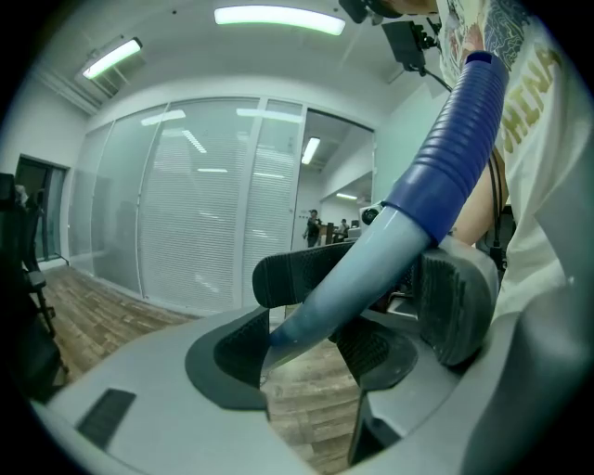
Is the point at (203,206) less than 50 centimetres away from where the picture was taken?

No

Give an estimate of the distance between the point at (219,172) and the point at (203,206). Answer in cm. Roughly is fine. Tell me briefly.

I get 37 centimetres.

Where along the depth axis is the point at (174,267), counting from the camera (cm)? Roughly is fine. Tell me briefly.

Depth: 118 centimetres.

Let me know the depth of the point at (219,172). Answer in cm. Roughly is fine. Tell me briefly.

Around 119 centimetres.

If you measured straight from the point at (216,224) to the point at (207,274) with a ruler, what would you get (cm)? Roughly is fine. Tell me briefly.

Looks like 52 centimetres.

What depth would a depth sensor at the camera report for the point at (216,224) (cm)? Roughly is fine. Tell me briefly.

Looks like 123 centimetres.

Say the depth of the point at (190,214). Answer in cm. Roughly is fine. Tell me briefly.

That's 117 centimetres.

